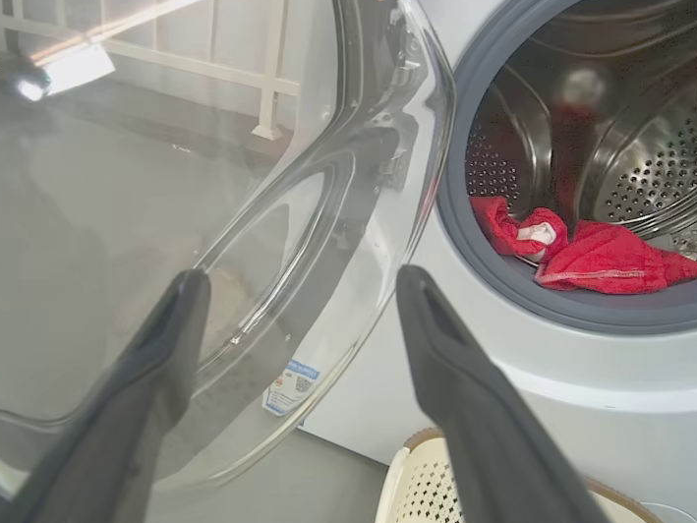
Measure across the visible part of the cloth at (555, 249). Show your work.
Physical span ≈ 19.4 cm
Opposite edges: (485, 233), (685, 280)
Span in pixels = √((685 - 485)² + (280 - 233)²) = 205 px
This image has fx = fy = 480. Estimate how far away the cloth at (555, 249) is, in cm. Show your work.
Depth = focal length · physical span / span in pixels = 480 · 19.4 / 205 = 45.4 cm
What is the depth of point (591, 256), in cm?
48.1
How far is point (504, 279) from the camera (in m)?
0.480
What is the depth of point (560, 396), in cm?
48.6
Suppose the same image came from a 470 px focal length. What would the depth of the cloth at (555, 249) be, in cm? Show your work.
Depth = focal length · physical span / span in pixels = 470 · 19.4 / 205 = 44.5 cm
